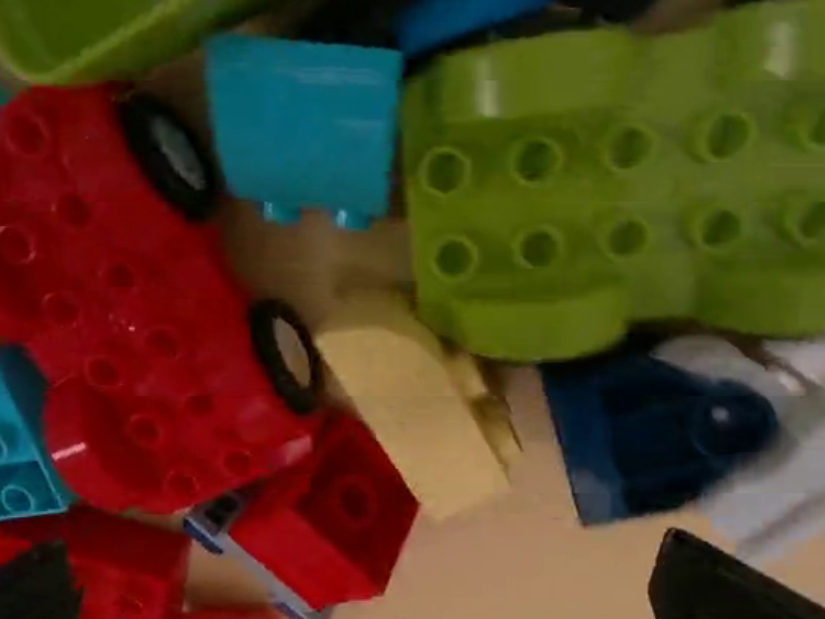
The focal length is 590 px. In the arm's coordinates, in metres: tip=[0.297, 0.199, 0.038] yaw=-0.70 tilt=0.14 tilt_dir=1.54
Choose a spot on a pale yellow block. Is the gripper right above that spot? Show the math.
Pale yellow block: pixel (411, 408)
Spot straight below the gripper: (375, 467)
Gap right in the picture ≈ 0.007 m
Gap up in the picture ≈ 0.014 m
Picture right, in the arm's axes = (cos(yaw), sin(yaw)) = (cos(-0.70), sin(-0.70)) = (0.765, -0.644)
Picture up, in the arm's axes = (-sin(yaw), cos(yaw)) = (0.644, 0.765)
Move = gap right · picture right + gap up · picture up = 0.007 · (0.765, -0.644) + 0.014 · (0.644, 0.765) = (0.014, 0.006) m
New position = tip + move = (0.297, 0.199) + (0.014, 0.006) = (0.311, 0.205) m
Distance to move = √(0.014² + 0.006²) = 0.015 m
Lined up (within 0.02 m)? 0.015 < 0.02, so yes
